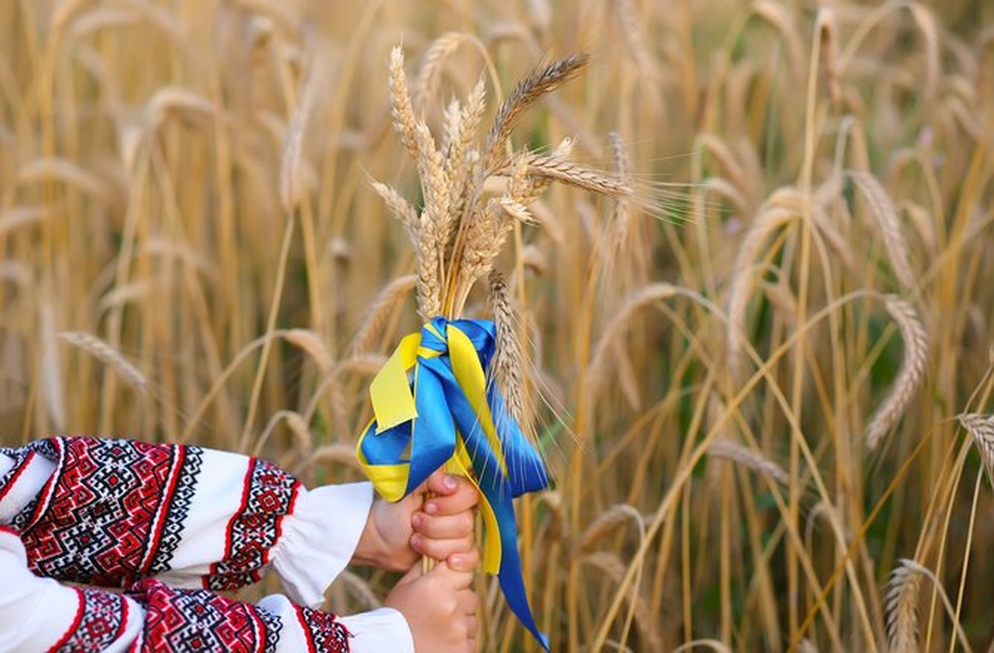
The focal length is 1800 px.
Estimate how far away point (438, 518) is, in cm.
103.5
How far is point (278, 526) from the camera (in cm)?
107.2
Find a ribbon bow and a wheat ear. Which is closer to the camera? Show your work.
Ribbon bow: at (454, 437), depth ≈ 98.9 cm
Wheat ear: at (905, 370), depth ≈ 112.9 cm
Depths: 98.9 < 112.9
Closer: ribbon bow
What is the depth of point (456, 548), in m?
1.038
